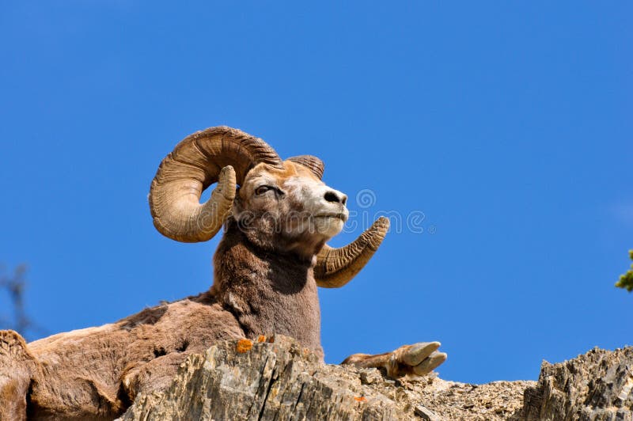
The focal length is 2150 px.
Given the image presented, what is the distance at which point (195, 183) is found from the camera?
24.6m

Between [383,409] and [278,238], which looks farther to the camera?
[278,238]

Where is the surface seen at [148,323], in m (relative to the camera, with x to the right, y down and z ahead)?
(-1.74, 1.17, 22.22)

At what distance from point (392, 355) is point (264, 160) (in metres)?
2.75

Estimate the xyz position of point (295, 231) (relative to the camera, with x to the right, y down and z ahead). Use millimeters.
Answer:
(-225, 225, 23000)

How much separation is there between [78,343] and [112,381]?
76 cm

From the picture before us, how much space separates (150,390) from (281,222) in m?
3.57

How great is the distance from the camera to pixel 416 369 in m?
22.9

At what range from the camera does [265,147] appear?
2419 centimetres

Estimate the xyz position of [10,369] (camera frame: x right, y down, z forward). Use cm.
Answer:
(-293, 152, 2053)

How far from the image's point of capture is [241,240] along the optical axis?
2314 cm

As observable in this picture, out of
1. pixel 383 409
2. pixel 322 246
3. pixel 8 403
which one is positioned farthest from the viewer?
pixel 322 246

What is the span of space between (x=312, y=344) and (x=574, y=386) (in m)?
6.52

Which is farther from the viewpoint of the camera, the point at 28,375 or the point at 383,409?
the point at 28,375

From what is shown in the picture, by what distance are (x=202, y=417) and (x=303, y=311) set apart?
27.7 ft

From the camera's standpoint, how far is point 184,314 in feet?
72.5

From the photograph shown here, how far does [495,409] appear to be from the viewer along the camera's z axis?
21.3 metres

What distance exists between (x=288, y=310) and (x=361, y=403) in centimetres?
790

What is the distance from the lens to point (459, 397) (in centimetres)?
2245

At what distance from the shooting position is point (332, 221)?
22.7m

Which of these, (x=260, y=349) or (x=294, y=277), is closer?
(x=260, y=349)

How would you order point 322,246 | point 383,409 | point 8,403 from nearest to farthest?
point 383,409 → point 8,403 → point 322,246

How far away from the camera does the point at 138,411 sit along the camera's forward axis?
1455cm
